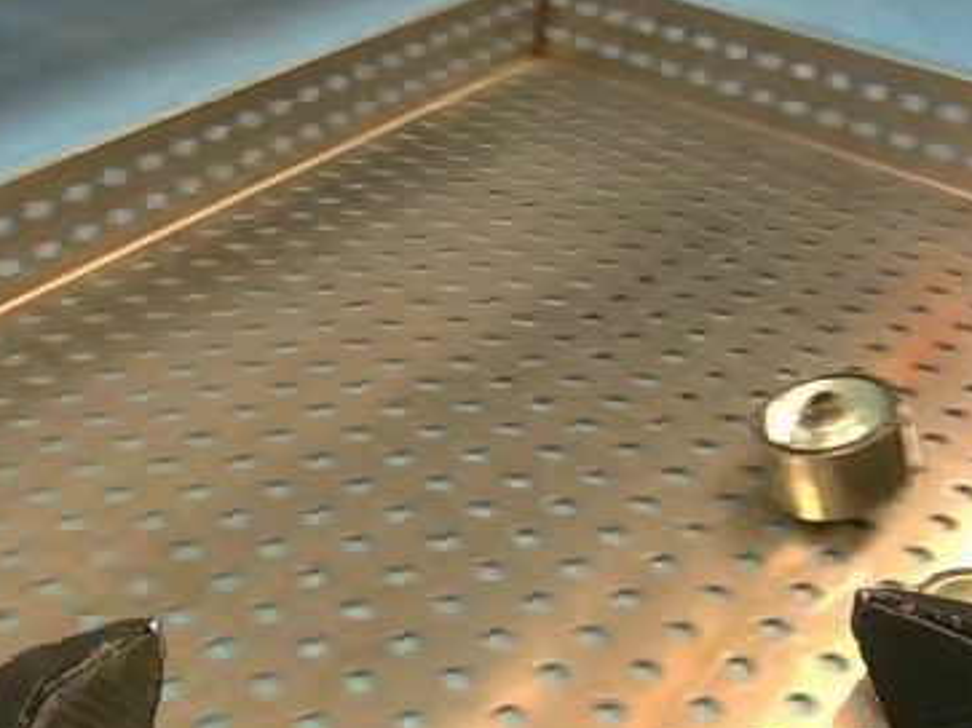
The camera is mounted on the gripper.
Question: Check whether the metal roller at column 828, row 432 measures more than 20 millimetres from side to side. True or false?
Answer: true

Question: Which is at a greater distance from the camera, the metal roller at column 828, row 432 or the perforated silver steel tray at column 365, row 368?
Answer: the perforated silver steel tray

